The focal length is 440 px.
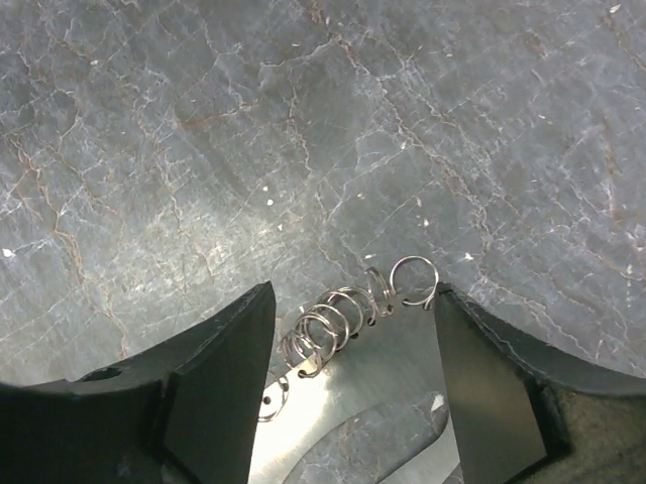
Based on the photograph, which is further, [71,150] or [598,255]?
[71,150]

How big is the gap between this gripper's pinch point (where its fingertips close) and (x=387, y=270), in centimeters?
6.3

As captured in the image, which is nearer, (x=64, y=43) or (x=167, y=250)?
(x=167, y=250)

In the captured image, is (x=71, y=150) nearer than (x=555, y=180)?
No

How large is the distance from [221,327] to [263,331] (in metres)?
0.032

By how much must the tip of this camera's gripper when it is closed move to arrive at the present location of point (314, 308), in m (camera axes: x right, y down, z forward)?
(-0.014, 0.014, 0.061)

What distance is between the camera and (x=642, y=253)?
0.653 feet

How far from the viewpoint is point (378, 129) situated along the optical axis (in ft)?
0.720

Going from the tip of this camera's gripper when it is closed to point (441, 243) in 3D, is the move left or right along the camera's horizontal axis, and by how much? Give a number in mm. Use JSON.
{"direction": "right", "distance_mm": 47}

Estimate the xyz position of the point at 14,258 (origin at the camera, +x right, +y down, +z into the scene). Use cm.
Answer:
(-15.1, 0.8, 22.7)

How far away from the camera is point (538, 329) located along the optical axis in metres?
0.199

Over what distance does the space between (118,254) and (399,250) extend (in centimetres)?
13.8

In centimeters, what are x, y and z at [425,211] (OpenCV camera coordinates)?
(5.1, -1.5, 21.1)

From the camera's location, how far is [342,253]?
212 mm

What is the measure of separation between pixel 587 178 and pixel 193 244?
19.8 cm

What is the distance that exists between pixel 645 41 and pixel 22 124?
327mm

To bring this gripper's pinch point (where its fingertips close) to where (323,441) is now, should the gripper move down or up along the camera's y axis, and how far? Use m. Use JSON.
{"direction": "down", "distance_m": 0.075}

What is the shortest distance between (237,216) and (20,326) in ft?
0.383

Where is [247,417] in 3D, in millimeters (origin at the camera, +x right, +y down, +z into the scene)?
(-20, 47, 117)

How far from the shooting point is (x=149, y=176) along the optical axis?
0.227 m

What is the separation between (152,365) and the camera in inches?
3.24

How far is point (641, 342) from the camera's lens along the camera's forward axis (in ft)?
0.634

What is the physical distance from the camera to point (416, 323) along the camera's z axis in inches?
8.04

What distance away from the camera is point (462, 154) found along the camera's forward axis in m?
0.214

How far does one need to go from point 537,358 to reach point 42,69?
271 mm
